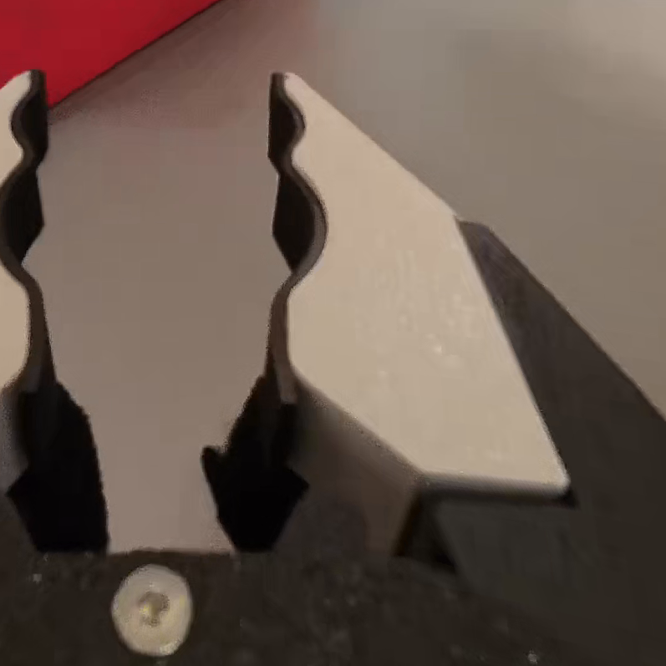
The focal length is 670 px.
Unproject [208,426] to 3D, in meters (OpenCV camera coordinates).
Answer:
(-0.047, 0.031, 0.257)

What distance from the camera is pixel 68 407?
261mm

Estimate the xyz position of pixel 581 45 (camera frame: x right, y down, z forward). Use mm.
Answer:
(124, -150, 359)

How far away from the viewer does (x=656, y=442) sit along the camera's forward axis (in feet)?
0.26

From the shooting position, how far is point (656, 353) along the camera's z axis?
257 millimetres

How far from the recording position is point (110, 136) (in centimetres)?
37.6

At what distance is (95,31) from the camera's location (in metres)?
0.39

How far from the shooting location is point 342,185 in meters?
0.10

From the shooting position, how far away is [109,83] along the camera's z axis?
0.41 meters

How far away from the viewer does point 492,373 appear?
8.1cm

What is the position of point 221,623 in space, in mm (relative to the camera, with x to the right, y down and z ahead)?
(-9, 20, 56)

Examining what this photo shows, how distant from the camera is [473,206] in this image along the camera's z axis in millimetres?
304
